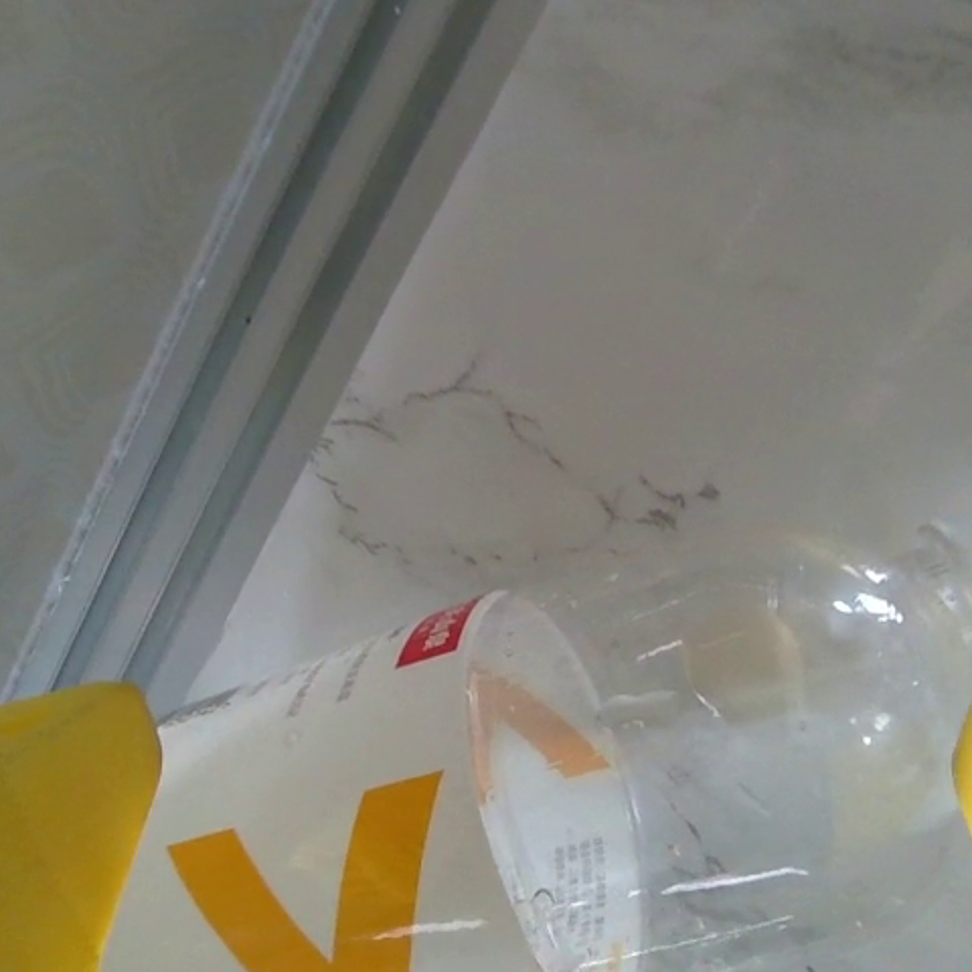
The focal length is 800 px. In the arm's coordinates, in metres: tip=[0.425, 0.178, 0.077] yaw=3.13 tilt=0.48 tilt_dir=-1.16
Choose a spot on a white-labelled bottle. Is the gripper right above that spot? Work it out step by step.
White-labelled bottle: pixel (371, 813)
Going straight down, the gripper lands at: (627, 607)
Error right in the image: about -0.026 m
Error up in the image: about -0.015 m
Image right, in the arm's axes = (cos(yaw), sin(yaw)) = (cos(3.13), sin(3.13)) = (-1.000, 0.012)
Image up, in the arm's axes = (-sin(yaw), cos(yaw)) = (-0.012, -1.000)
Move = error right * image right + error up * image up = -0.026 * (-1.000, 0.012) + (-0.015) * (-0.012, -1.000) = (0.026, 0.015) m
Goal = tip + move = (0.425, 0.178) + (0.026, 0.015) = (0.451, 0.193) m
Length of the move = sqrt(0.026^2 + 0.015^2) = 0.030 m
Lined up (within 0.02 m)? 0.030 >= 0.02, so no
